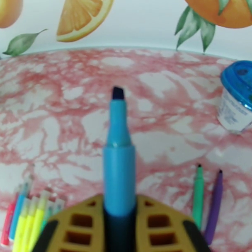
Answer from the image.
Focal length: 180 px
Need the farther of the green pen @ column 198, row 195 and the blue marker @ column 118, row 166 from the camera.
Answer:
The green pen
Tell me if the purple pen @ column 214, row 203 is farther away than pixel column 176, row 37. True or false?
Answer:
False
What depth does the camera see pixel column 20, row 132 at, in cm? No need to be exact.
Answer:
Approx. 32 cm
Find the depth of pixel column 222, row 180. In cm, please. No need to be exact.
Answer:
Approx. 22 cm
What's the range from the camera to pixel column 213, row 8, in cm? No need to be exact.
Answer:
Approx. 30 cm
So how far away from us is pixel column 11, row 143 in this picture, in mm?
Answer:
Approx. 311 mm
